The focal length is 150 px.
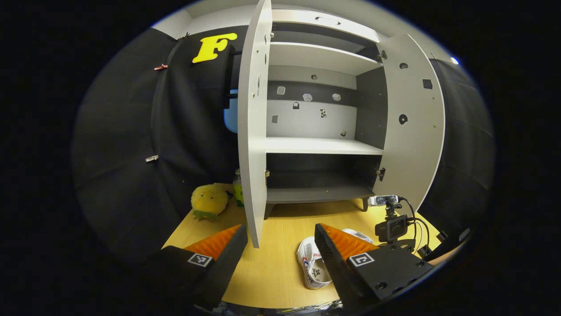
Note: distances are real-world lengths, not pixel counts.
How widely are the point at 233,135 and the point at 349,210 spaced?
78.8 cm

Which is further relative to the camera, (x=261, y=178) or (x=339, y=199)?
(x=339, y=199)

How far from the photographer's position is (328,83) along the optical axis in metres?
0.61

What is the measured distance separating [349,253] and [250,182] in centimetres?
17.4

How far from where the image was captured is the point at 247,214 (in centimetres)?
23.1

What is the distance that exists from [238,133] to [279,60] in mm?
592

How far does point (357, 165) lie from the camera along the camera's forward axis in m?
0.66

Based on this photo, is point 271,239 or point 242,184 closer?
point 242,184

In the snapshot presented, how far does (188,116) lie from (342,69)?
3.054 feet

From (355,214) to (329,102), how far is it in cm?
62.2

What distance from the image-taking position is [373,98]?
1.631 ft

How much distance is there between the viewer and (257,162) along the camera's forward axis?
10.76 inches

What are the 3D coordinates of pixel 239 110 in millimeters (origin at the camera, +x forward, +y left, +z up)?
(176, 55, 72)

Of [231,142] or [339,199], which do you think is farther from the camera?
[231,142]

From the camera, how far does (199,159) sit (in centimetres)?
83.4

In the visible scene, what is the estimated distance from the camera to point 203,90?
0.70m

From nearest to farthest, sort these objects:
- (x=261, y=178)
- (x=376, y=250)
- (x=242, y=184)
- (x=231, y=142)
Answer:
(x=376, y=250), (x=242, y=184), (x=261, y=178), (x=231, y=142)

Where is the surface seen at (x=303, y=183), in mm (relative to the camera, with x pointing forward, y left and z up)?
(579, -96, -120)

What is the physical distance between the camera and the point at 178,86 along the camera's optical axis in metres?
0.62

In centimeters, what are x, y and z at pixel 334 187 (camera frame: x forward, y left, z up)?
(53.8, -21.9, -13.7)

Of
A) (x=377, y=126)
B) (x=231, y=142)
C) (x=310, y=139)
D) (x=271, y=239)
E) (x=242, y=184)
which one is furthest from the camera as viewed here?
(x=231, y=142)

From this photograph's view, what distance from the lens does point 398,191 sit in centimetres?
34.7

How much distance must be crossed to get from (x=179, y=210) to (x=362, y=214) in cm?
115.7
